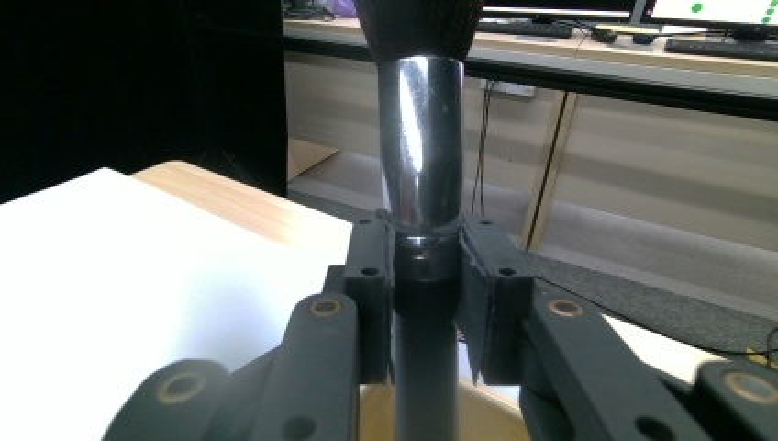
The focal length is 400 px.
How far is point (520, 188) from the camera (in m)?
1.393
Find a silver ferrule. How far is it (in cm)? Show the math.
Location: (419, 79)
Endpoints: (420, 57), (420, 276)
Apparent size = 276 - 57 = 219 px
Real size ≈ 4.6 cm
Distance from the camera = focal length * real size / apparent size = 400 * 4.6 / 219 = 8.4 cm
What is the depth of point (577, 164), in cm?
127.1
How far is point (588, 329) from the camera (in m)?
0.064
